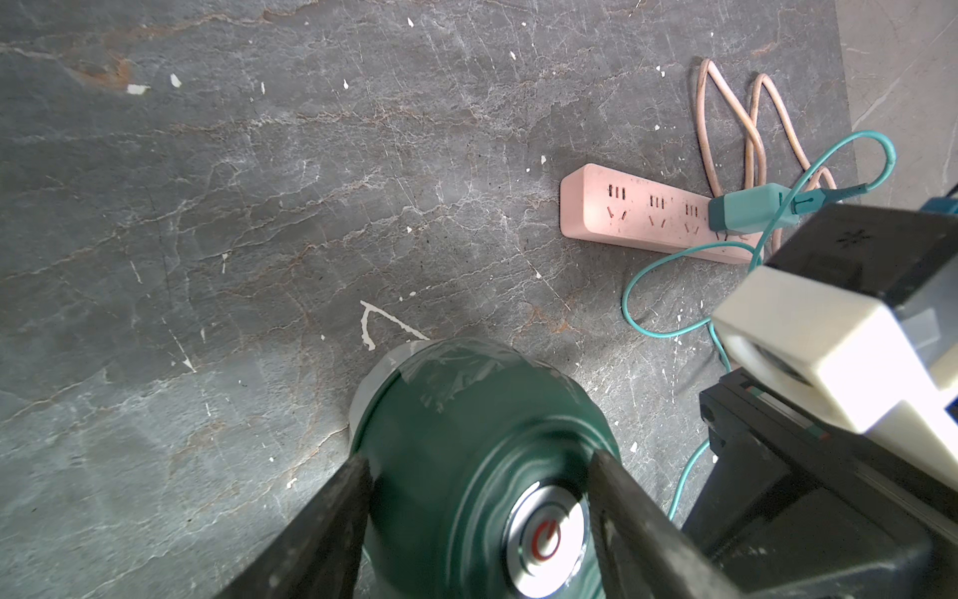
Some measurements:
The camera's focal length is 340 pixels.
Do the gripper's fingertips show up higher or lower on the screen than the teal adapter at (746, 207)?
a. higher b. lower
b. lower
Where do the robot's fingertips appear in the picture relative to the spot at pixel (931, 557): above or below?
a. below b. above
b. above
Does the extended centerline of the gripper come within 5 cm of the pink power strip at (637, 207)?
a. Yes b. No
b. No
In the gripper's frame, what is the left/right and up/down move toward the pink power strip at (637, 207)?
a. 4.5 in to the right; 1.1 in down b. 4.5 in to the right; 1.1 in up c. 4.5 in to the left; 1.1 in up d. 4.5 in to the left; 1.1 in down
b. 4.5 in to the right; 1.1 in up
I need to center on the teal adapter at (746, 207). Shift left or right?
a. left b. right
b. right
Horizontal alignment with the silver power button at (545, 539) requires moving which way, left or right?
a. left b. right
b. right
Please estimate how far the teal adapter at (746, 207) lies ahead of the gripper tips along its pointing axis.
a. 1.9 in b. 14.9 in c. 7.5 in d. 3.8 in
c. 7.5 in
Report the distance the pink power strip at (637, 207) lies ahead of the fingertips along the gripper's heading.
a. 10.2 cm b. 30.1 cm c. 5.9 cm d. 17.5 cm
d. 17.5 cm
